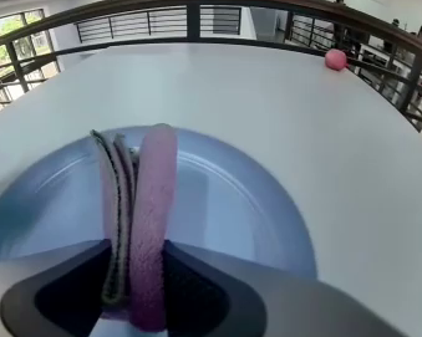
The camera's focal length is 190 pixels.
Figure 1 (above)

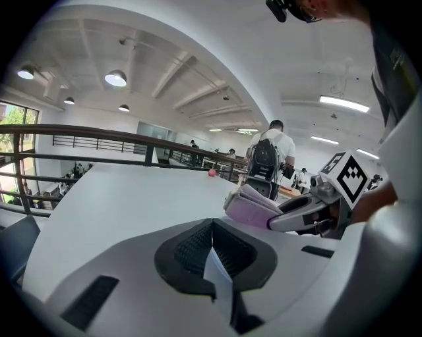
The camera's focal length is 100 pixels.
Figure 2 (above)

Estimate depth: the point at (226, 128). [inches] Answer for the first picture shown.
about 11.3 inches
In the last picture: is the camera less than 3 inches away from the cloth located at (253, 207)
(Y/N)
N
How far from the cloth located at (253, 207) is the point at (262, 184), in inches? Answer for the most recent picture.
about 41.6 inches
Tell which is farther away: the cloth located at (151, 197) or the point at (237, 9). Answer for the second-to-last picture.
the point at (237, 9)
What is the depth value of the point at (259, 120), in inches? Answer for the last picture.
about 88.0 inches
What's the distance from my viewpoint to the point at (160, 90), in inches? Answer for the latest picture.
about 155.4 inches
